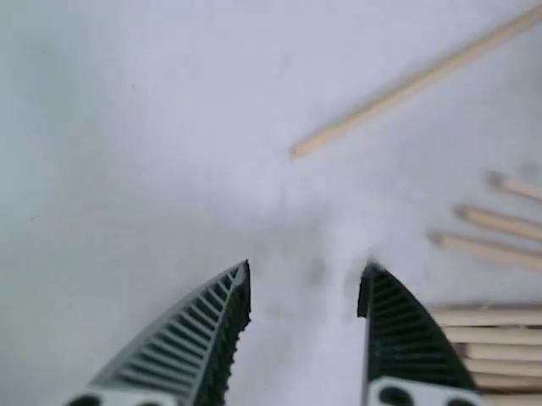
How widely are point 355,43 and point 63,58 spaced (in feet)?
0.396

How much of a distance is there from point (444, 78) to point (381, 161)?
1.61 inches

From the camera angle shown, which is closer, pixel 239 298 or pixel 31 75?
pixel 239 298

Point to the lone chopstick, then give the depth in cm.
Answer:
[415,80], 15.1 cm

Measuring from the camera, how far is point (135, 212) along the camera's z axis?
15.3 centimetres

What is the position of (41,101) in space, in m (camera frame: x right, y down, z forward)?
(-0.096, -0.043, 0.160)

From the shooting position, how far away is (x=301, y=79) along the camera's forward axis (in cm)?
15.4

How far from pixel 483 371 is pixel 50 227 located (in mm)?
173

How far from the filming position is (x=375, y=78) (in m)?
0.152

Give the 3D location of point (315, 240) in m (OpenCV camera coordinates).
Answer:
(0.017, 0.014, 0.148)

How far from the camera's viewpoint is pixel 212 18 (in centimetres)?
15.8

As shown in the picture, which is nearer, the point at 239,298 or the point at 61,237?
the point at 239,298

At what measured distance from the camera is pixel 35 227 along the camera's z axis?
155 mm

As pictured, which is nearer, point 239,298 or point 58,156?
point 239,298

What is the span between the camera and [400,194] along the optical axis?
14.7cm

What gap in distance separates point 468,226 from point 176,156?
116mm

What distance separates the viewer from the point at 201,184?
0.501 feet

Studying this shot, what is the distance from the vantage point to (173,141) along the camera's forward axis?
155 mm
